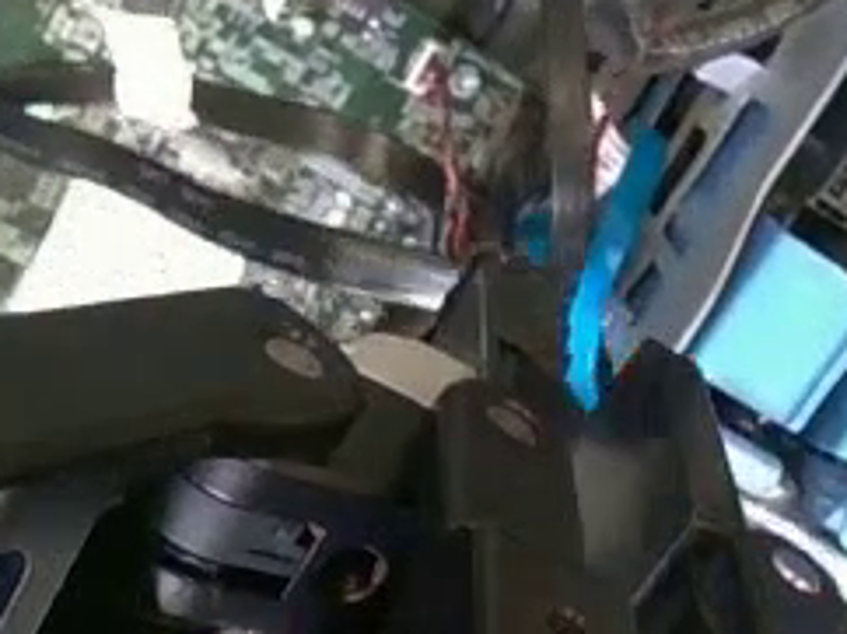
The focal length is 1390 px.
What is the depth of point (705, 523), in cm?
12.5
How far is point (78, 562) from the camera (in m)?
0.102
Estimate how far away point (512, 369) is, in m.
0.130
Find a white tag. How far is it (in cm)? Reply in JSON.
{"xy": [145, 36], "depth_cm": 22.4}
